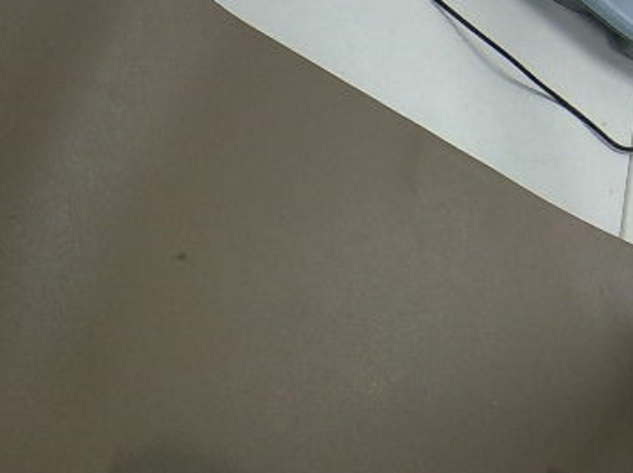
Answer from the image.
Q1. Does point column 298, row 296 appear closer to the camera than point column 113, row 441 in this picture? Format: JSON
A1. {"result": false}

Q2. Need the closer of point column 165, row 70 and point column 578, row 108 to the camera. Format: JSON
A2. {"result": "point column 165, row 70"}

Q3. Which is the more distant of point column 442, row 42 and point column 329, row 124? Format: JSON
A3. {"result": "point column 442, row 42"}

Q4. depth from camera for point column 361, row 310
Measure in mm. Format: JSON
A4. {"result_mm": 337}

